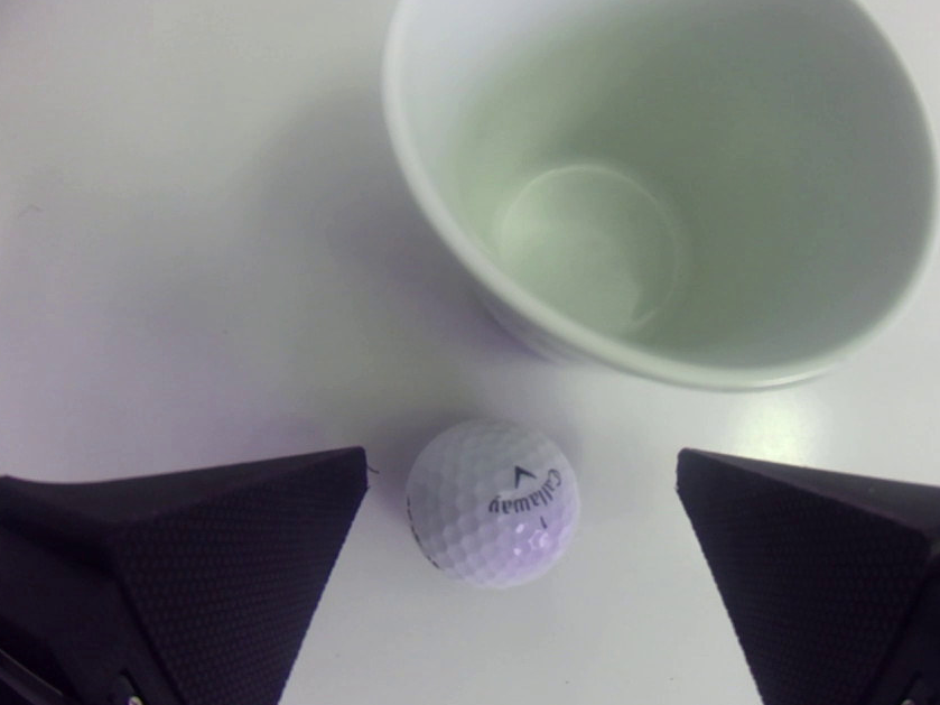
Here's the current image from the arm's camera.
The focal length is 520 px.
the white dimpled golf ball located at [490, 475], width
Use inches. approx. 1.5 in
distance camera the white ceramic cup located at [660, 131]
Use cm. approx. 12.4 cm
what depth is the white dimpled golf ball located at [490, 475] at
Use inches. approx. 4.2 in
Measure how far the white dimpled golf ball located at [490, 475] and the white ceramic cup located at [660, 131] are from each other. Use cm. approx. 9.5 cm
